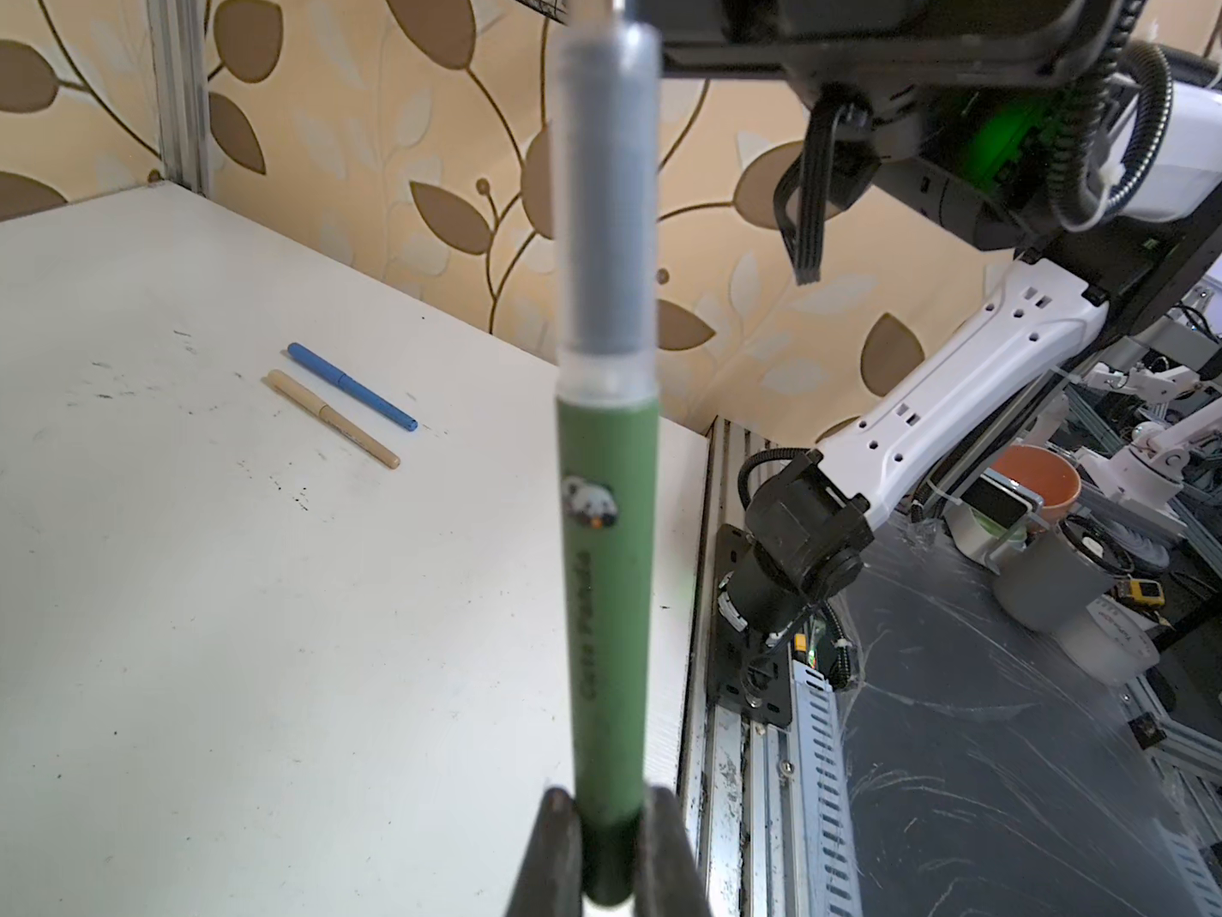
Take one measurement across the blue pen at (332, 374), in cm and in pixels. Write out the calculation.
Real size ≈ 14.0 cm
Edges: (288, 346), (415, 428)
Apparent size = √((415 − 288)² + (428 − 346)²) = 151 px
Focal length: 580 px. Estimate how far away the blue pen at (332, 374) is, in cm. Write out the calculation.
Distance = focal length × real size / apparent size = 580 × 14.0 / 151 = 53.8 cm
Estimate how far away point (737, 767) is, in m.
0.406
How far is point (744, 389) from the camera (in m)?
0.739
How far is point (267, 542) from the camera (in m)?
0.395
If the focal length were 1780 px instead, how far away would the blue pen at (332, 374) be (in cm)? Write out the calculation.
Distance = focal length × real size / apparent size = 1780 × 14.0 / 151 = 165.0 cm
